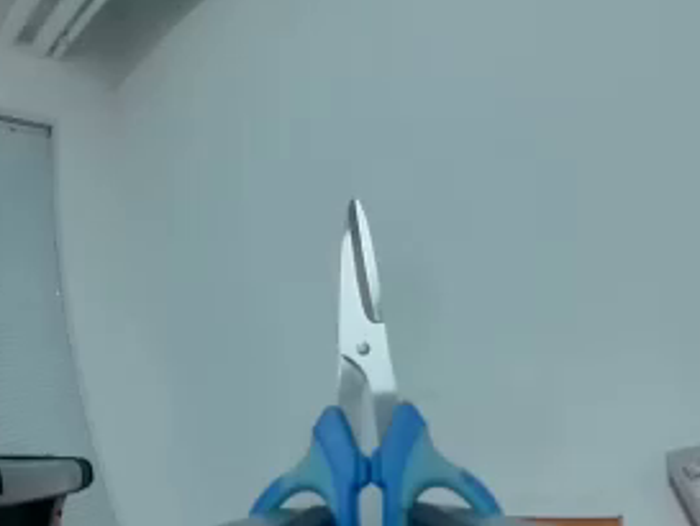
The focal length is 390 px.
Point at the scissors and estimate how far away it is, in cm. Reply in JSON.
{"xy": [403, 463], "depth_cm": 11.1}
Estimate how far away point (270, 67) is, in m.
1.018
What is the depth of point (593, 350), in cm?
73.0
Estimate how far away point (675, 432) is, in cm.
66.2
